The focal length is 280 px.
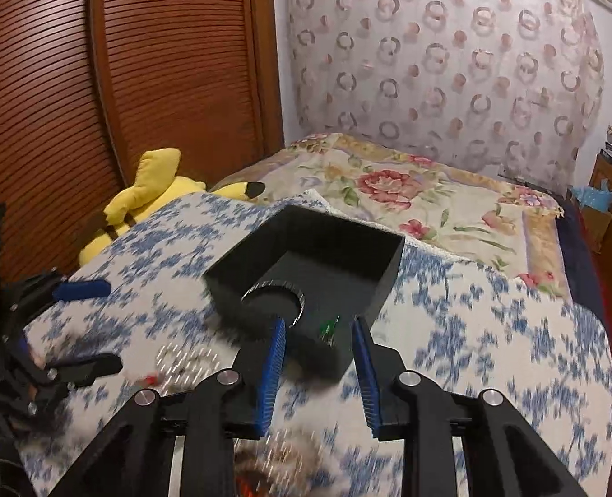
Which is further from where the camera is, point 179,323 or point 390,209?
point 390,209

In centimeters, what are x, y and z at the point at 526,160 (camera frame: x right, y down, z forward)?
(149.5, -61.9, 139.3)

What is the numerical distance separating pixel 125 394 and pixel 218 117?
1.096 m

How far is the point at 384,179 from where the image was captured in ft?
3.543

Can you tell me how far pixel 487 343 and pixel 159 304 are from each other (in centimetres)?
33.0

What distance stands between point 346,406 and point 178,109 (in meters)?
1.039

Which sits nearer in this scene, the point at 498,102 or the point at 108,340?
the point at 108,340

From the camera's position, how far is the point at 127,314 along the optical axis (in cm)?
25.8

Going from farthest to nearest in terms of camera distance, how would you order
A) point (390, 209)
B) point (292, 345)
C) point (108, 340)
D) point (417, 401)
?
point (390, 209) → point (108, 340) → point (292, 345) → point (417, 401)

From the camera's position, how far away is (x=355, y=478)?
134 millimetres

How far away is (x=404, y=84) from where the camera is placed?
5.223 ft

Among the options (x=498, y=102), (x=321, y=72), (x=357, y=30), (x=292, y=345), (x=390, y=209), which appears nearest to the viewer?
(x=292, y=345)

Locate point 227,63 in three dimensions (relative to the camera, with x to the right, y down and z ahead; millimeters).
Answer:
(-338, -775, 948)

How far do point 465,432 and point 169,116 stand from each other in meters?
1.071

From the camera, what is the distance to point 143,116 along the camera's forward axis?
730 millimetres

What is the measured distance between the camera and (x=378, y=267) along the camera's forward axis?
260 millimetres

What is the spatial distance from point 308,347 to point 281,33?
233.9cm

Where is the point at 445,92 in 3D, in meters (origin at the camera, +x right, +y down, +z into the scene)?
(0.918, -1.058, 1.476)

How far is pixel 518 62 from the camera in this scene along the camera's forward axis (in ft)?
3.464

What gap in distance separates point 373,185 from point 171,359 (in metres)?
0.972

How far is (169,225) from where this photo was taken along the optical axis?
397 mm

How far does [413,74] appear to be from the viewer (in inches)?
59.66

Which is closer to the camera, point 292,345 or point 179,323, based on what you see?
point 292,345
